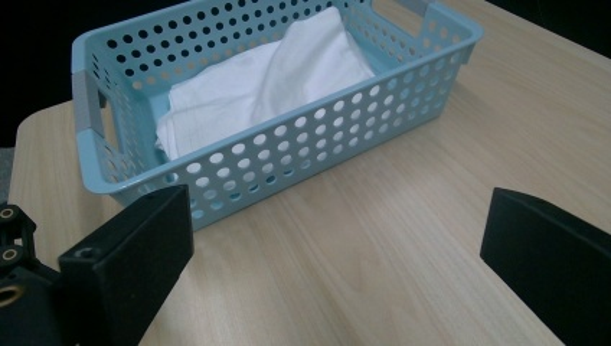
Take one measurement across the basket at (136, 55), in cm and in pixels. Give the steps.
Physical size ≈ 30.0 cm
Edge pixels: (78, 150), (481, 27)
Size in pixels = √((481 − 78)² + (150 − 27)²) = 421 px
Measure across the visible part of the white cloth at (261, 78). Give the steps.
Physical size ≈ 22.5 cm
Edge pixels: (158, 122), (352, 41)
Size in pixels = √((352 − 158)² + (122 − 41)²) = 210 px
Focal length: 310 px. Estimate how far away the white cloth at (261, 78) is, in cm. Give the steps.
Depth = focal length × physical size ÷ size in pixels = 310 × 22.5 ÷ 210 = 33.2 cm
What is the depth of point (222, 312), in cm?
21.0
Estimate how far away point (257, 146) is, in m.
0.208
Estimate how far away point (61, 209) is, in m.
0.275
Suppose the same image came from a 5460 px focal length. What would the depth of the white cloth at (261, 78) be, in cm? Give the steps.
Depth = focal length × physical size ÷ size in pixels = 5460 × 22.5 ÷ 210 = 585.0 cm
